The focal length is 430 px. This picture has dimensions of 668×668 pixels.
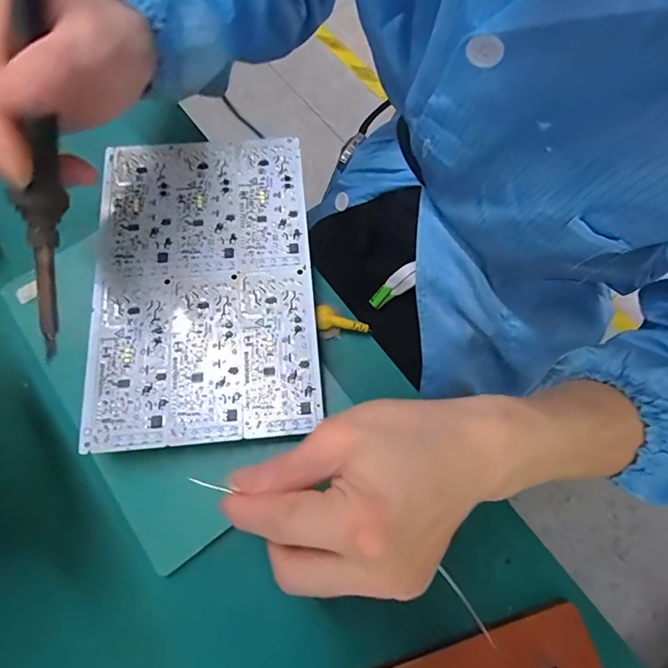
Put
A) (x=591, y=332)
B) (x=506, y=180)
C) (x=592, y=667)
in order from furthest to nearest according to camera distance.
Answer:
(x=591, y=332) > (x=506, y=180) > (x=592, y=667)

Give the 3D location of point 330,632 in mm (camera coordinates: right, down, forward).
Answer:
(-2, 184, 268)

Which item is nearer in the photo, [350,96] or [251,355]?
[251,355]

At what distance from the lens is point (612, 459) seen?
227 mm

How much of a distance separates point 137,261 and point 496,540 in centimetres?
28.0

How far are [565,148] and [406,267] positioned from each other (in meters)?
0.175

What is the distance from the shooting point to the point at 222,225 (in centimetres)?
29.0

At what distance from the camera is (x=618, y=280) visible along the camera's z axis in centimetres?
36.8

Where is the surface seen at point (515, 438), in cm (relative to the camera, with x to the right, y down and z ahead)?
(8.3, 4.8, 19.8)

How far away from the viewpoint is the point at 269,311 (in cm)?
27.2

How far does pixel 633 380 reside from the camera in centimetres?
23.7

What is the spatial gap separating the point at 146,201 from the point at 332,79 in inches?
44.70

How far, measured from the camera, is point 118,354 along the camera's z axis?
25.9 cm

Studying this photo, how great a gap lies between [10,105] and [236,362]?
0.510 ft

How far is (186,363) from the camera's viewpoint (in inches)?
10.19

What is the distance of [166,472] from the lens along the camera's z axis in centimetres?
26.3

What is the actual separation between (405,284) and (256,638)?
1.001 ft

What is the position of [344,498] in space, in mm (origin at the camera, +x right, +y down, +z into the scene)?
(4, 66, 173)

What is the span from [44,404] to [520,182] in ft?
1.155

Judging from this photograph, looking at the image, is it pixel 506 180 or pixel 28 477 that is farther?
pixel 506 180

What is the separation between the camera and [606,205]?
0.797 ft

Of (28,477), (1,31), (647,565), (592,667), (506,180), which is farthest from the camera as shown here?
(647,565)
